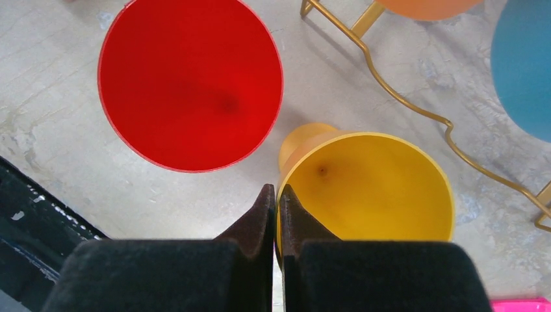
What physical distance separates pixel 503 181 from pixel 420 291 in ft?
1.015

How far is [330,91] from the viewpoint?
11.36 inches

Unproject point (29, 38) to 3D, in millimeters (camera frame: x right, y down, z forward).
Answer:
(-248, -121, 276)

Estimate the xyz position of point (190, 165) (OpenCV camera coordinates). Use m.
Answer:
(-0.042, 0.002, 0.132)

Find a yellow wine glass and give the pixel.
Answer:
(367,188)

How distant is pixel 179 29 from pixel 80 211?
0.835 ft

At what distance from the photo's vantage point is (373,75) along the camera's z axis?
0.274 m

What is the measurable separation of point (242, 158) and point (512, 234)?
343 millimetres

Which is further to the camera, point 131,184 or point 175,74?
point 131,184

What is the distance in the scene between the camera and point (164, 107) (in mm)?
162

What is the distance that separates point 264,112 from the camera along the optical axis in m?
0.144

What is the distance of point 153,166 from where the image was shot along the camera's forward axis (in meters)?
0.294

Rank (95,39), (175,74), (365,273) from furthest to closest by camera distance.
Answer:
(95,39) → (175,74) → (365,273)

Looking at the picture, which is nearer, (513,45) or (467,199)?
(513,45)

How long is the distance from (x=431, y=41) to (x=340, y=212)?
220mm

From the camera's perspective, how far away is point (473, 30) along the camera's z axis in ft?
0.931

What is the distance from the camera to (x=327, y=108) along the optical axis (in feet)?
0.953

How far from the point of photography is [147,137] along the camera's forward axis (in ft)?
0.451
